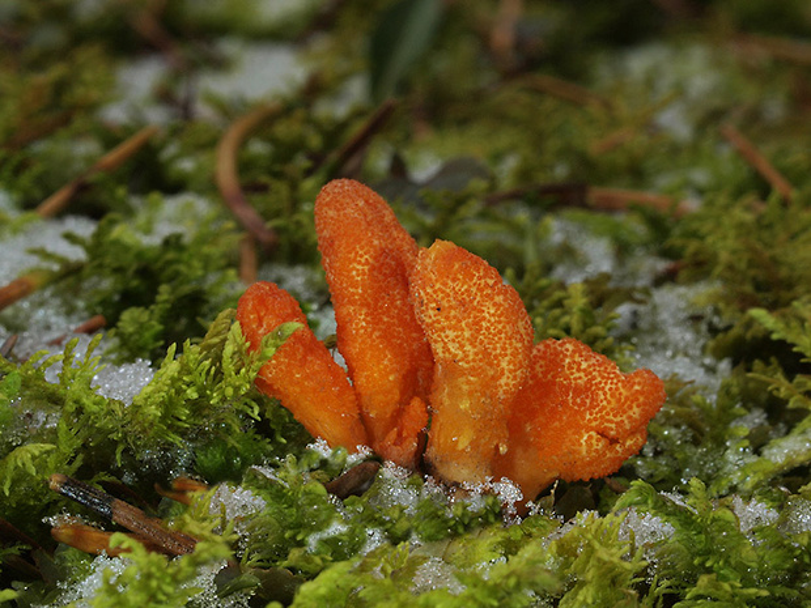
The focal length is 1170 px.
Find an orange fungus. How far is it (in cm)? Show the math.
Location: (441, 360)
Opposite edges: (253, 285), (637, 450)
Apparent span = sqrt((637 - 253)^2 + (450 - 285)^2) = 418 px
Real span ≈ 2.4 cm
Distance from the camera = focal length * real span / apparent span = 1170 * 2.4 / 418 = 6.7 cm
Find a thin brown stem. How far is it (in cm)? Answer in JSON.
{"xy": [124, 515], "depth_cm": 6.4}
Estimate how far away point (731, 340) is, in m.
0.084
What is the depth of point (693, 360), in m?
0.085
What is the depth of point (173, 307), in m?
0.081
